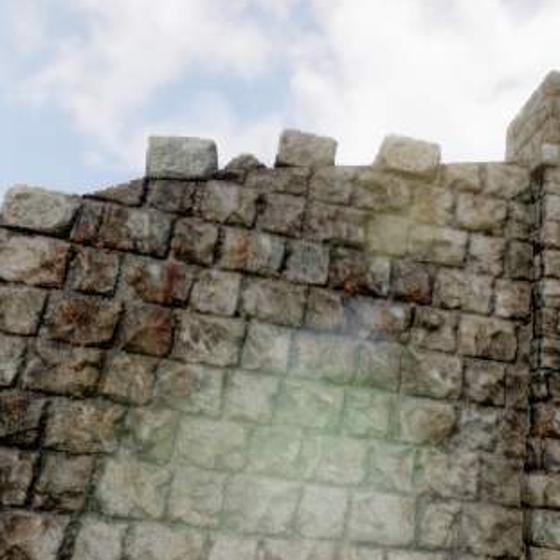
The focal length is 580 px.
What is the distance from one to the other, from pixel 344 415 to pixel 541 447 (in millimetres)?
1959

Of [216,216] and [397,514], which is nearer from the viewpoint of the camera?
[397,514]

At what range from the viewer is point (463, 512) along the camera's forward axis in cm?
539

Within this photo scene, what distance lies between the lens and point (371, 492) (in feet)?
17.8

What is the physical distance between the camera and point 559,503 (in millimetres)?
5145

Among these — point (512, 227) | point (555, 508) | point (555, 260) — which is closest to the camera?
point (555, 508)

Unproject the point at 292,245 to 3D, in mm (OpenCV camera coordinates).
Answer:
(170, -357, 6060)

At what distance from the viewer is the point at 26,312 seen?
5721 millimetres

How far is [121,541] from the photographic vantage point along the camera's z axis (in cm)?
523

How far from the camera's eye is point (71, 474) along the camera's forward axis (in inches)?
211

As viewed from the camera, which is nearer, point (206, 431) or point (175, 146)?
point (206, 431)

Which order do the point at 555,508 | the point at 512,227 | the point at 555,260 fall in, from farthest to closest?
the point at 512,227 → the point at 555,260 → the point at 555,508

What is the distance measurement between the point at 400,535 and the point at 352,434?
1.03 meters

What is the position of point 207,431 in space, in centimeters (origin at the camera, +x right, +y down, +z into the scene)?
(-62, 140, 551)

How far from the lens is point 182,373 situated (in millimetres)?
5650

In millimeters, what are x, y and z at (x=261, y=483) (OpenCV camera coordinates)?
(-128, 1874, 5401)

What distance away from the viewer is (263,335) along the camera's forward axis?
19.0ft

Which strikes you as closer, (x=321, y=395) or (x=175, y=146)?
(x=321, y=395)

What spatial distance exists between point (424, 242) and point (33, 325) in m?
3.90

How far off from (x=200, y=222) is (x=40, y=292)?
1.59 metres

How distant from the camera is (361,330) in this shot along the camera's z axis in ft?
19.2

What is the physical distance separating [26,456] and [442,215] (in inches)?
182

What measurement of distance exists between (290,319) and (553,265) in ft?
9.45
